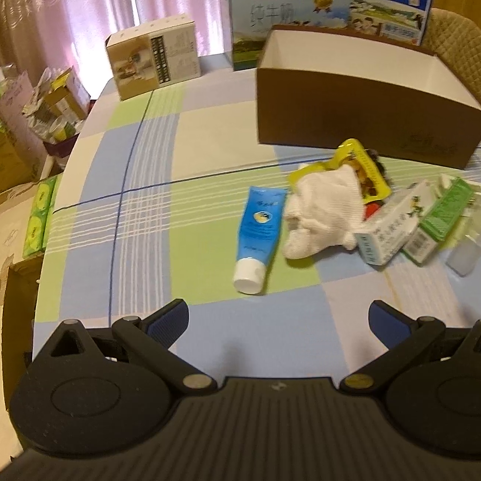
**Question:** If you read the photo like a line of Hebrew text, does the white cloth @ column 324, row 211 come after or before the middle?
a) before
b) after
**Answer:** a)

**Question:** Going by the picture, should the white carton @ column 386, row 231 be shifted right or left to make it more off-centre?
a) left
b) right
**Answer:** b)

